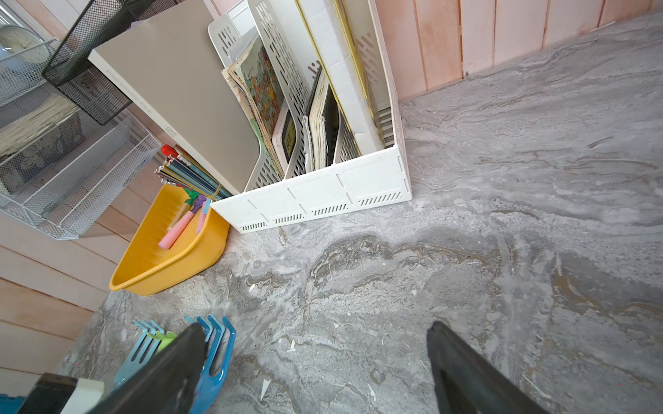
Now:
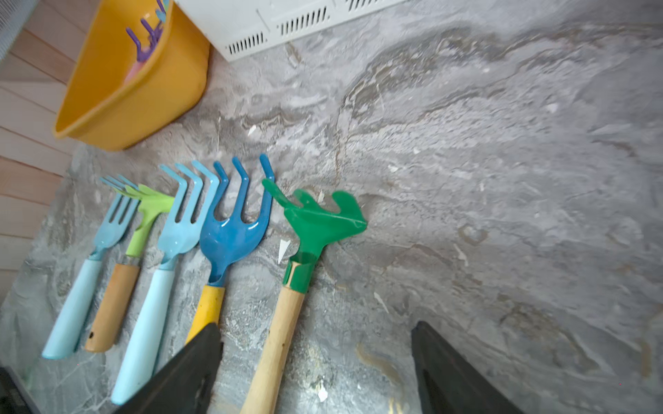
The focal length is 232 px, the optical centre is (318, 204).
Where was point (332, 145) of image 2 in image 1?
[301, 304]
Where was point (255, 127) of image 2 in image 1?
[254, 285]
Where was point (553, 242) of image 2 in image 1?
[417, 383]
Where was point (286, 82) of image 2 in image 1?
[276, 254]
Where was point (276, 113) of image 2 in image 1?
[269, 276]
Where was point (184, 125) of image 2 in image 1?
[205, 277]
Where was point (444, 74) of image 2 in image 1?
[363, 263]
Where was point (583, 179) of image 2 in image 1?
hidden
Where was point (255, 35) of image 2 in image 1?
[259, 223]
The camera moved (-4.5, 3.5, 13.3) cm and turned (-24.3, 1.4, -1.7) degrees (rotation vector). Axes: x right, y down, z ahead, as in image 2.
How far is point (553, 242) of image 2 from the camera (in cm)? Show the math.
Match in image 1: (417, 383)
Lens distortion: small, but non-square pixels can throw off triangulation
Estimated depth ~ 12.3 cm
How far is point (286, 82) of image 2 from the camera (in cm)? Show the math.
Match in image 1: (276, 254)
Lens distortion: small, but non-square pixels can throw off triangulation
Estimated depth ~ 25.6 cm
